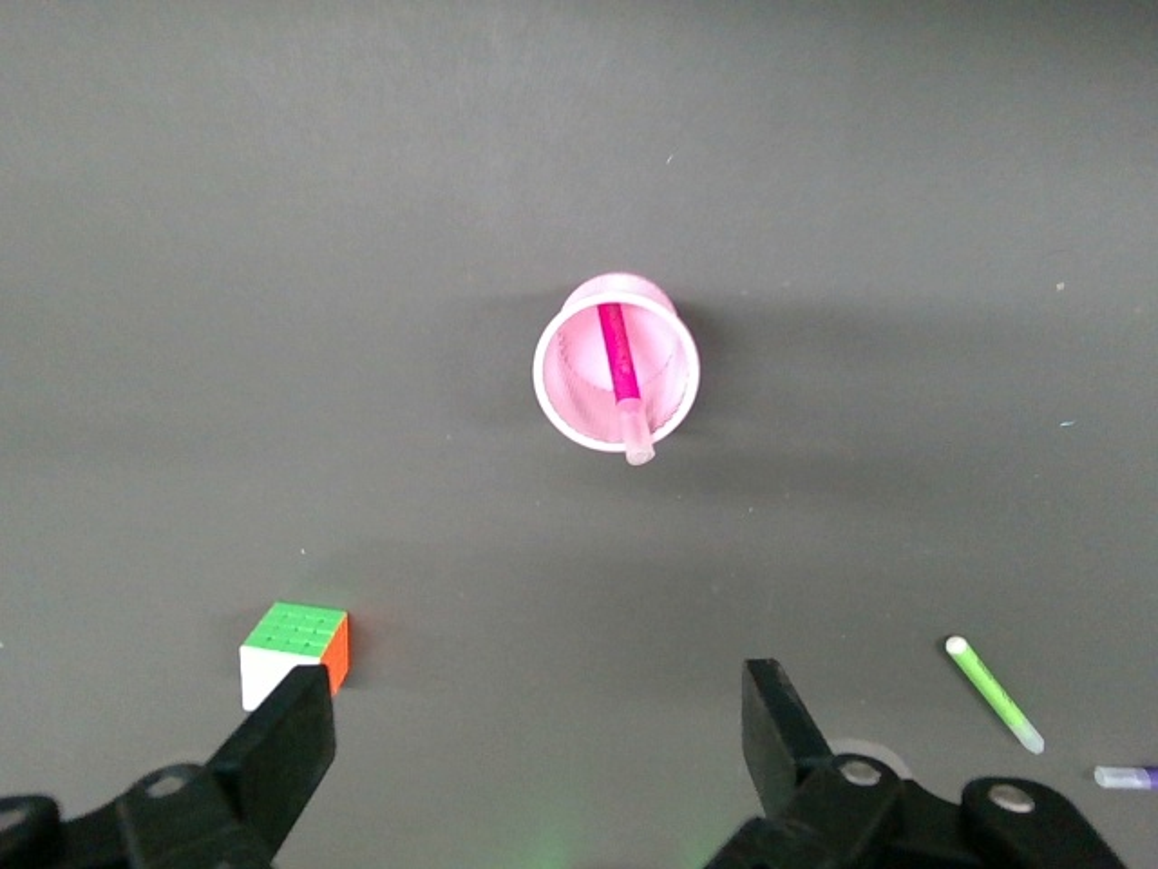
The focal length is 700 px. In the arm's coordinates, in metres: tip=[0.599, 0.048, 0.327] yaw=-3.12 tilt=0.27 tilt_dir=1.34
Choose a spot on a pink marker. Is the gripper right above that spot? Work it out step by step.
Pink marker: pixel (634, 417)
Spot straight below the gripper: (601, 366)
Gap right in the image ≈ 0.022 m
Gap up in the image ≈ -0.007 m
Image right, in the arm's axes = (cos(yaw), sin(yaw)) = (cos(-3.12), sin(-3.12)) = (-1.000, -0.022)
Image up, in the arm's axes = (-sin(yaw), cos(yaw)) = (0.022, -1.000)
Move = gap right * image right + gap up * image up = 0.022 * (-1.000, -0.022) + (-0.007) * (0.022, -1.000) = (-0.022, 0.007) m
Target = tip + move = (0.599, 0.048) + (-0.022, 0.007) = (0.577, 0.055) m
Length of the move = sqrt((-0.022)^2 + 0.007^2) = 0.023 m
Lined up (within 0.02 m)? 0.023 >= 0.02, so no
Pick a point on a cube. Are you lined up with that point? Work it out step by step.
Cube: pixel (295, 634)
Spot straight below the gripper: (601, 366)
Gap right in the image ≈ -0.234 m
Gap up in the image ≈ -0.202 m
Image right, in the arm's axes = (cos(yaw), sin(yaw)) = (cos(-3.12), sin(-3.12)) = (-1.000, -0.022)
Image up, in the arm's axes = (-sin(yaw), cos(yaw)) = (0.022, -1.000)
Move = gap right * image right + gap up * image up = -0.234 * (-1.000, -0.022) + (-0.202) * (0.022, -1.000) = (0.230, 0.207) m
Target = tip + move = (0.599, 0.048) + (0.230, 0.207) = (0.829, 0.255) m
Length of the move = sqrt(0.230^2 + 0.207^2) = 0.309 m
Lined up (within 0.02 m)? 0.309 >= 0.02, so no
